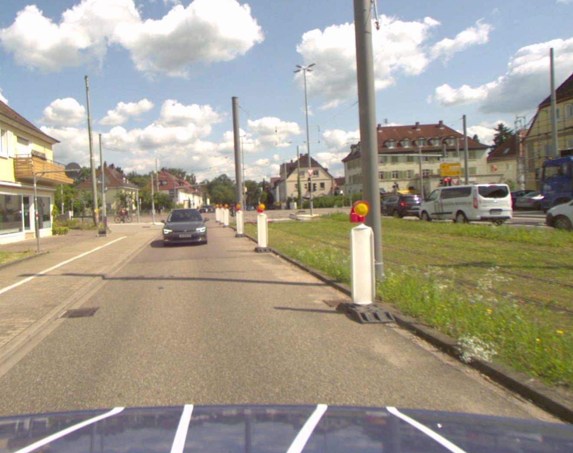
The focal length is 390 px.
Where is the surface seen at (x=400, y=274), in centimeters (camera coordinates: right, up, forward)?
(240, -108, 1001)

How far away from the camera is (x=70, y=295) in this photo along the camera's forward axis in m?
6.99

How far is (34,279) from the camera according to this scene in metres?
8.51

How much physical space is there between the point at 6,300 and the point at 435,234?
1697 cm

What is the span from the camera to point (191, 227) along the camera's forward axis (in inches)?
585

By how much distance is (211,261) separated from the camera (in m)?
11.4

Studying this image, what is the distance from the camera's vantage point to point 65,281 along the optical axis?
835 cm

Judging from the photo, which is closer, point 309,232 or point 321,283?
point 321,283

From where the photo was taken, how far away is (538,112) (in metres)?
40.2

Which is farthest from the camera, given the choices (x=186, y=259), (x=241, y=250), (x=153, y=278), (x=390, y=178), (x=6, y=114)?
(x=390, y=178)

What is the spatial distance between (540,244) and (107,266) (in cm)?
1321

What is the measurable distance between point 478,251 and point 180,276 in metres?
9.51

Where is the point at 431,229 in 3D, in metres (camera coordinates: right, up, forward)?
(6.34, -0.07, 20.79)

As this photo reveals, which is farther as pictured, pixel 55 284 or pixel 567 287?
pixel 567 287

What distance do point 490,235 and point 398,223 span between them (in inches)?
307

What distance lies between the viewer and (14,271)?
9.43m

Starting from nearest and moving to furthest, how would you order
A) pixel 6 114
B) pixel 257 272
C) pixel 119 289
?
pixel 119 289
pixel 257 272
pixel 6 114

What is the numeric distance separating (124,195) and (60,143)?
52281mm

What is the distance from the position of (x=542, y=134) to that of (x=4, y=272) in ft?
142

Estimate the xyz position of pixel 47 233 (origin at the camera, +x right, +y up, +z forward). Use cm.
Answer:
(-1493, -50, 2187)

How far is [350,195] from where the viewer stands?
78.4 m

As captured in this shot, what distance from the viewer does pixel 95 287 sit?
7.80 m

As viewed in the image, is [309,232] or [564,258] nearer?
[564,258]
